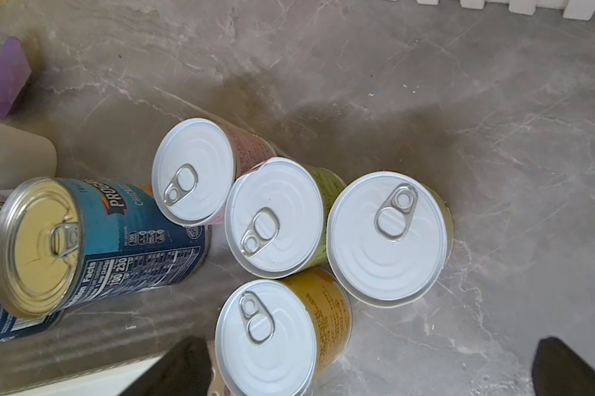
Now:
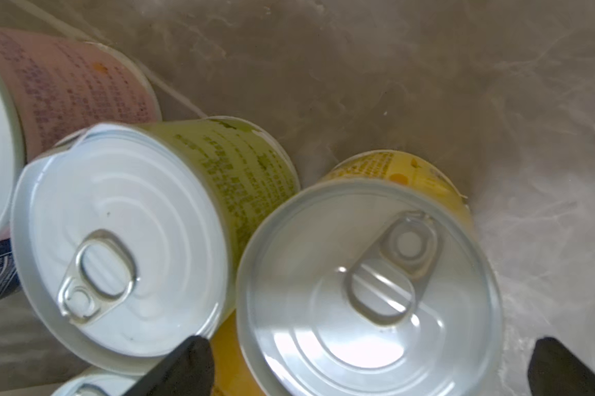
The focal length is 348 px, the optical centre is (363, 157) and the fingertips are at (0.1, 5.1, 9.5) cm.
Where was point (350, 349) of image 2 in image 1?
[377, 254]
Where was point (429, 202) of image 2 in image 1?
[412, 181]
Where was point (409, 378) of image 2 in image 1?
[405, 268]
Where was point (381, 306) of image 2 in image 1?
[392, 231]
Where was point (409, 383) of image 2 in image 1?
[405, 271]
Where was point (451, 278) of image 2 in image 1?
[423, 214]
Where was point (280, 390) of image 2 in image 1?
[344, 280]
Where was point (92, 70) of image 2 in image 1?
[255, 144]
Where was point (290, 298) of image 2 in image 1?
[350, 230]
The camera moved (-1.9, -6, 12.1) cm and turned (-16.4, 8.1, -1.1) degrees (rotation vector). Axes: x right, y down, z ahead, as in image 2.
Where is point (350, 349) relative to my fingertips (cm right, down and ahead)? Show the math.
Match in image 1: (377, 254)
Lens distortion: small
With the camera's turn undone = (377, 254) rotated by (16.4, -8.1, 1.1) degrees = (327, 152)
Shift in y = 152 - 349 = -197 px
Pixels from centre = 152 - 157 = -5 px
Depth = (focal length * move down - pixels from centre * move ahead) / shift = (348 * (-6) - (-5) * 12.1) / (-197) = (-2088 - (-60.5)) / (-197) = -2027.5 / (-197) = 10.3 cm
Right of the camera: about -0.4 cm
Down from the camera: about 5.3 cm
From the fingertips = (right, down, depth) - fingertips = (-0.4, 5.3, 10.3) - (0.1, 5.1, 9.5) = (-0.5, 0.2, 0.8) cm
Between the fingers? maybe
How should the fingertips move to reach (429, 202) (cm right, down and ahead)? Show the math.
Match in image 1: (412, 181)
Lens distortion: small
With the camera's turn undone = (412, 181) rotated by (16.4, -8.1, 1.1) degrees = (363, 81)
Shift in y = 81 - 202 = -121 px
Pixels from centre = 81 - 157 = -76 px
Depth = (focal length * move down - pixels from centre * move ahead) / shift = (348 * (-6) - (-76) * 12.1) / (-121) = (-2088 - (-919.6)) / (-121) = -1168.4 / (-121) = 9.7 cm
Right of the camera = (x - centre x) * depth / focal length = (429 - 363) * 9.7 / 348 = 1.8 cm
Down from the camera = (y - centre y) * depth / focal length = (202 - 157) * 9.7 / 348 = 1.3 cm
From the fingertips = (right, down, depth) - fingertips = (1.8, 1.3, 9.7) - (0.1, 5.1, 9.5) = (1.7, -3.8, 0.2) cm
Between the fingers? no
